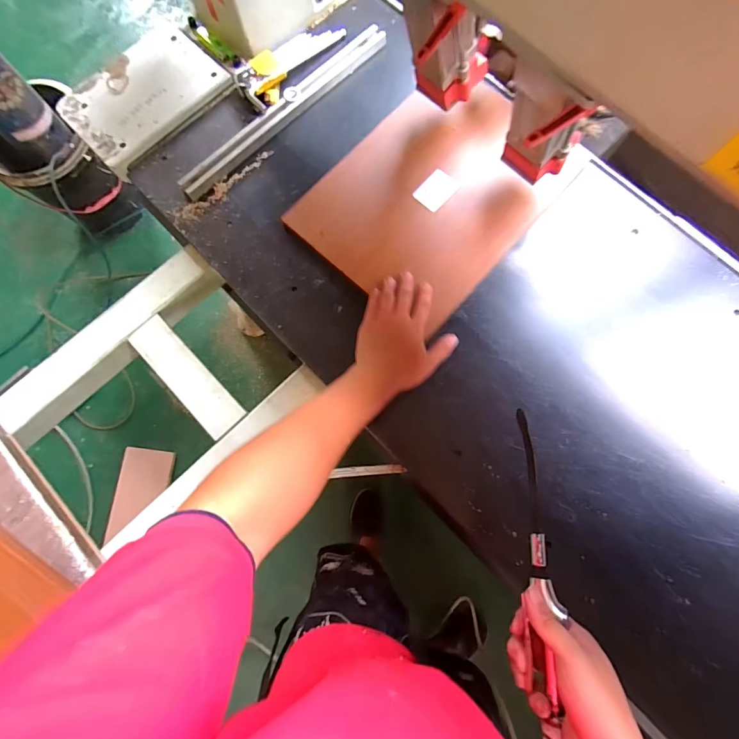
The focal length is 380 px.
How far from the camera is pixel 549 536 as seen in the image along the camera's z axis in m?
0.504

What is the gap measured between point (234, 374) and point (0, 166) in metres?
0.983

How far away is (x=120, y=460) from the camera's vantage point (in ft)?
4.645

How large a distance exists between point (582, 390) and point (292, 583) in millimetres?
1130

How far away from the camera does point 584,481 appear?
516 millimetres

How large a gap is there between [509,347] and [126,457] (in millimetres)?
1408

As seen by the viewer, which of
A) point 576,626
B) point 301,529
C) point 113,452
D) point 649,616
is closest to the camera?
point 576,626

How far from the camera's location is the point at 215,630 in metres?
0.225

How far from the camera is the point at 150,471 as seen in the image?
53.79 inches

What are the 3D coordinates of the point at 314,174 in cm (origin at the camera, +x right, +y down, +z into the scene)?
(-9.1, -32.2, 62.5)

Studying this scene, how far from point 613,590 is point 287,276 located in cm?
61.9

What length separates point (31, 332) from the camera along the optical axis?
151.4cm

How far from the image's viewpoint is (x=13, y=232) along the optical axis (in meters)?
1.528

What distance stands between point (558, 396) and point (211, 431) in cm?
50.8

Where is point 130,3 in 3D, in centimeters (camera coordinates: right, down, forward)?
(-117.5, -180.3, 186.8)

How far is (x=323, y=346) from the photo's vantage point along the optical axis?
1.856 feet

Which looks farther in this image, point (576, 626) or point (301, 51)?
point (301, 51)

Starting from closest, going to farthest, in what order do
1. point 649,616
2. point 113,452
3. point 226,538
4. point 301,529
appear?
point 226,538 < point 649,616 < point 301,529 < point 113,452

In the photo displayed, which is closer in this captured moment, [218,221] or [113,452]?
[218,221]

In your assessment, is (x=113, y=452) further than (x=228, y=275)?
Yes

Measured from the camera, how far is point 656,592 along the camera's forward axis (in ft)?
1.616

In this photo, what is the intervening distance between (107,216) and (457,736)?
1759mm

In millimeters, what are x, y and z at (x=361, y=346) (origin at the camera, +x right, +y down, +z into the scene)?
(-10, -30, 496)
